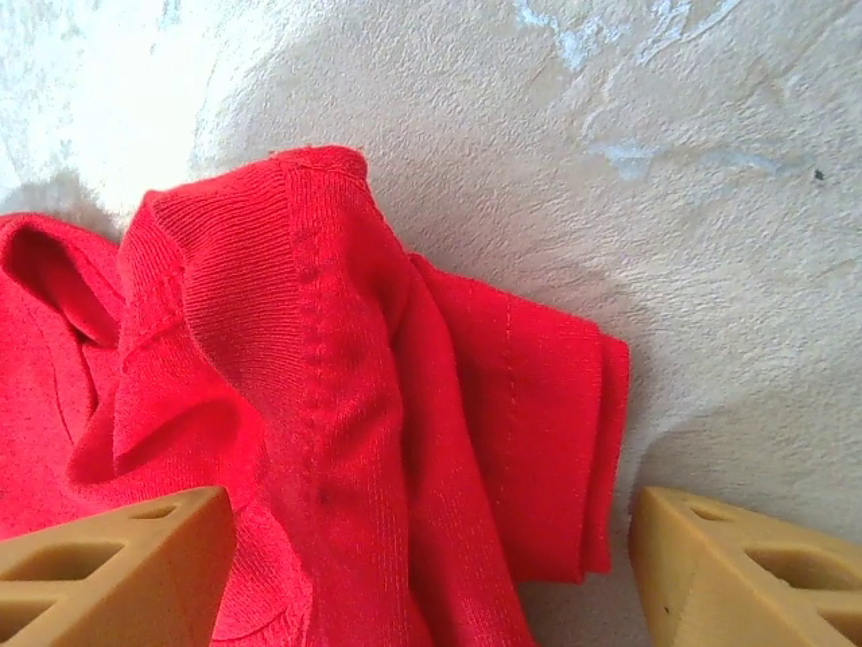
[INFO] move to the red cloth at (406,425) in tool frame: left by 0.4 cm, then up by 2.2 cm, then back by 0.4 cm
